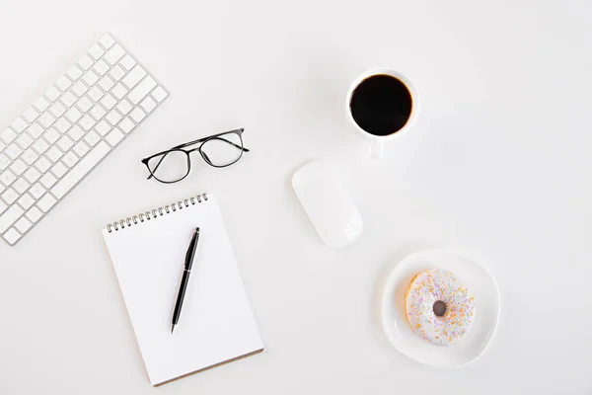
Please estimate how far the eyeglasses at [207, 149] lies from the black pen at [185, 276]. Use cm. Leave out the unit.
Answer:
16.7
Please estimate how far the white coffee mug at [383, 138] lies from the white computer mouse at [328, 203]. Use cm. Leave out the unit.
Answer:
11.1
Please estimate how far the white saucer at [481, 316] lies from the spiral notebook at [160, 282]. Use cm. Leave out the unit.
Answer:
42.2
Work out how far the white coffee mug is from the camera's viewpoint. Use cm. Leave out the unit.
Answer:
83.4
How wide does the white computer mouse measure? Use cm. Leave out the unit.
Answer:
5.8
